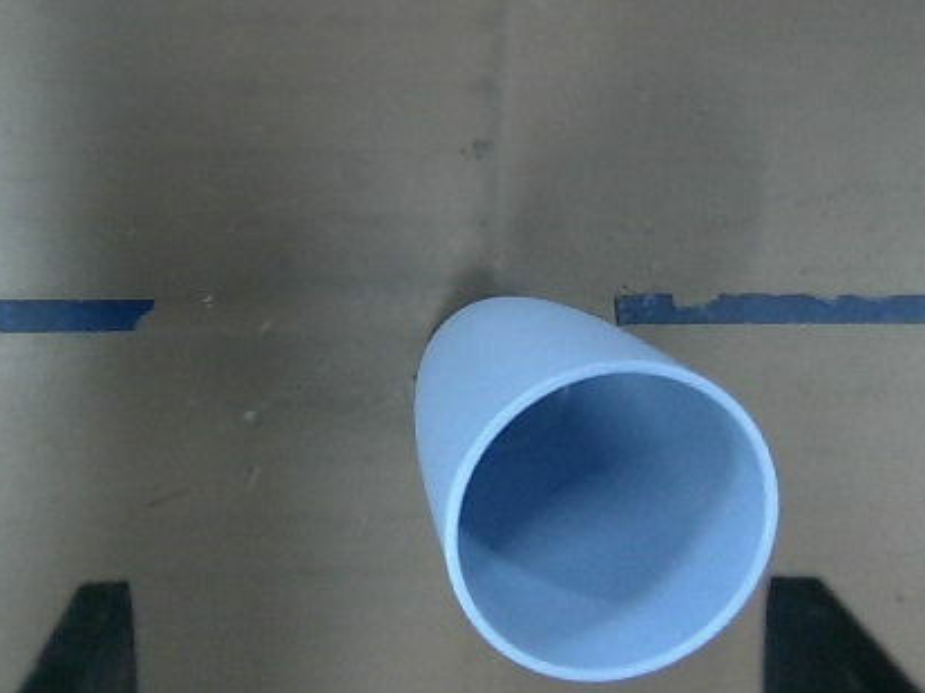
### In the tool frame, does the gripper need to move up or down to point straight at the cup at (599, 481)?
down

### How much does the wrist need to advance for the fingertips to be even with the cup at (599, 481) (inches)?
5.8 in

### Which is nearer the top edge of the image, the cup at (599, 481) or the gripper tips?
the cup at (599, 481)

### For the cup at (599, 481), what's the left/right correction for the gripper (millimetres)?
right by 55 mm

